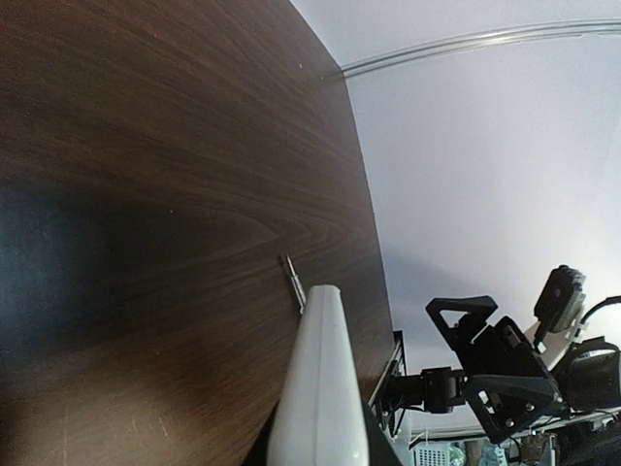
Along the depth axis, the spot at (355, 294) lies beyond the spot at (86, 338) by 0.39 metres.
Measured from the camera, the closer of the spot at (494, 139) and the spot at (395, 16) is the spot at (395, 16).
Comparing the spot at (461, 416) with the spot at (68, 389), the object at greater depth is the spot at (461, 416).
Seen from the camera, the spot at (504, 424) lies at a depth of 0.20 metres.
